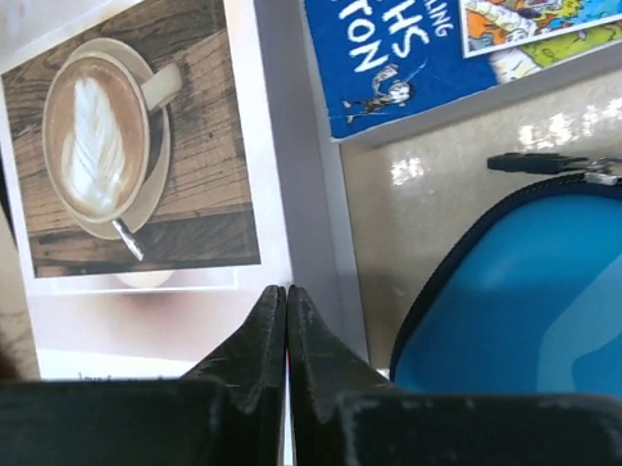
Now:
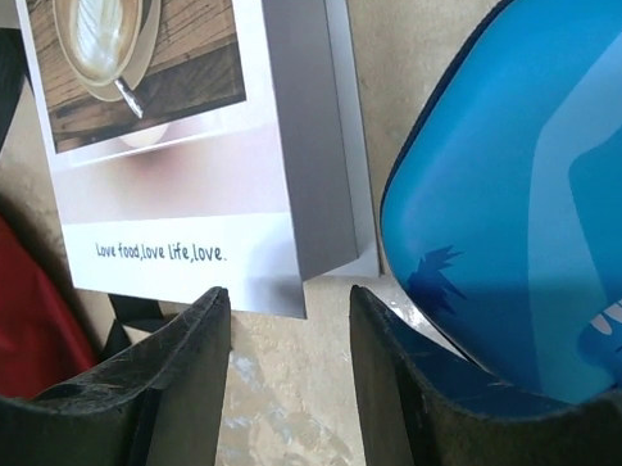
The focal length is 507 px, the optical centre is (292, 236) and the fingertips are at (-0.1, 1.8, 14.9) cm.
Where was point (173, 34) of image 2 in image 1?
[182, 190]
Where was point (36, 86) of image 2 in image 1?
[15, 209]
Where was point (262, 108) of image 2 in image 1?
[277, 273]
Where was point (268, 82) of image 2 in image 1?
[285, 254]
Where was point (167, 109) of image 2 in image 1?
[171, 258]
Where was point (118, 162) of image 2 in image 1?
[112, 298]
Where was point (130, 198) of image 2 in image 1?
[123, 334]
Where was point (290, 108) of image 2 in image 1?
[302, 277]
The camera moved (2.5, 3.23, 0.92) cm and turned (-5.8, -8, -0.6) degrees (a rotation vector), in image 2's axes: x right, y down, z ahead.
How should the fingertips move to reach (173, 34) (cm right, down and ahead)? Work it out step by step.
In image 1: (182, 190)
Lens distortion: small
With the camera's turn undone = (182, 190) rotated by (5.8, 8, 0.6) degrees = (254, 138)
Shift in y = 138 - 34 = 104 px
Pixels from centre = 138 - 236 = -98 px
Depth = (focal length × move down - pixels from centre × move ahead) / shift = (507 × 3.23 - (-98) × 0.92) / 104 = (1637.61 - (-90.16)) / 104 = 1727.77 / 104 = 16.6 cm
Right of the camera = (x - centre x) × depth / focal length = (173 - 292) × 16.6 / 507 = -3.9 cm
Down from the camera = (y - centre y) × depth / focal length = (34 - 236) × 16.6 / 507 = -6.6 cm
Offset = (right, down, depth) - fingertips = (-3.9, -6.6, 16.6) - (-0.1, 1.8, 14.9) = (-3.8, -8.4, 1.7) cm
Would closing now pinch that exact spot? no
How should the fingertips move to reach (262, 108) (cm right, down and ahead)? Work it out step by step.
In image 1: (277, 273)
Lens distortion: small
With the camera's turn undone = (277, 273) rotated by (5.8, 8, 0.6) degrees = (348, 222)
Shift in y = 222 - 108 = 114 px
Pixels from centre = 222 - 236 = -14 px
Depth = (focal length × move down - pixels from centre × move ahead) / shift = (507 × 3.23 - (-14) × 0.92) / 114 = (1637.61 - (-12.88)) / 114 = 1650.49 / 114 = 14.5 cm
Right of the camera = (x - centre x) × depth / focal length = (262 - 292) × 14.5 / 507 = -0.9 cm
Down from the camera = (y - centre y) × depth / focal length = (108 - 236) × 14.5 / 507 = -3.7 cm
Offset = (right, down, depth) - fingertips = (-0.9, -3.7, 14.5) - (-0.1, 1.8, 14.9) = (-0.8, -5.5, -0.4) cm
Would closing now pinch that exact spot? no
